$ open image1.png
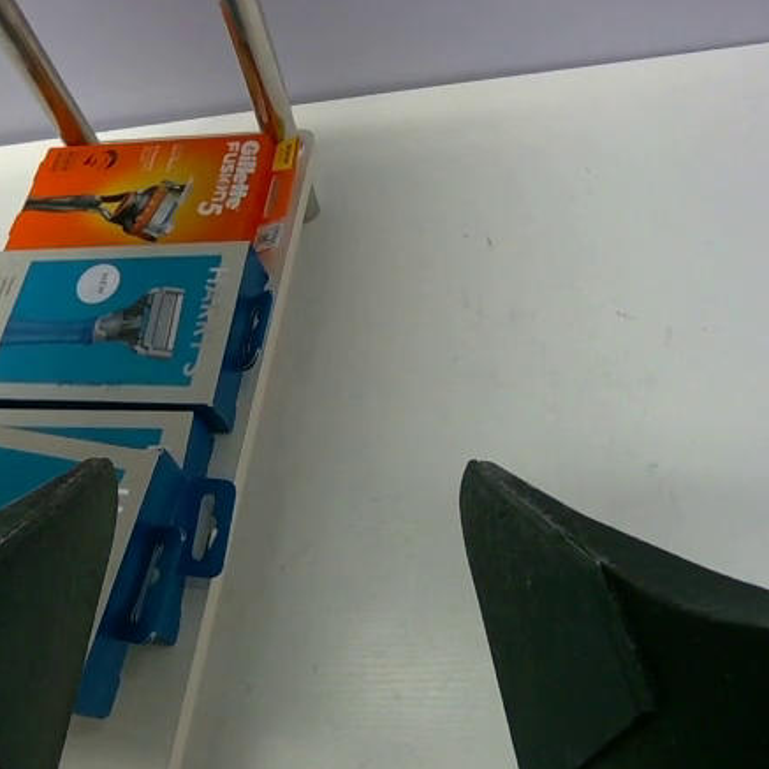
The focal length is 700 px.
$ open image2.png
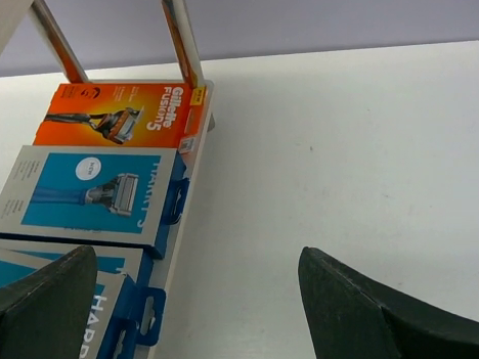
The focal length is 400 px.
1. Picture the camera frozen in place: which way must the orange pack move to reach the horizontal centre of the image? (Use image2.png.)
right
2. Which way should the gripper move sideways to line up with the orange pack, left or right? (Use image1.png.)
left
